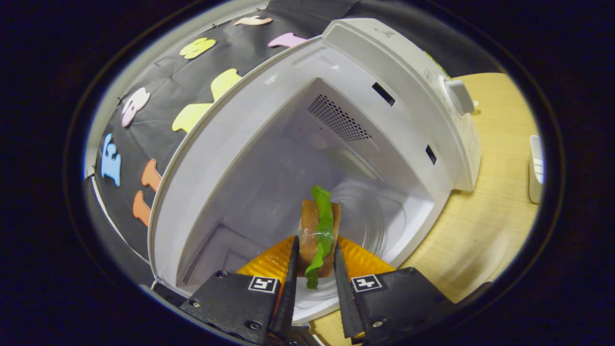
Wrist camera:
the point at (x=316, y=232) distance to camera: 11 cm.
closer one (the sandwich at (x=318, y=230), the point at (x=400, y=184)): The sandwich at (x=318, y=230).
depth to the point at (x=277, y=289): 5 cm.
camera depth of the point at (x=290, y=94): 8 cm.
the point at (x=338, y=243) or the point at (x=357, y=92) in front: The point at (x=357, y=92).
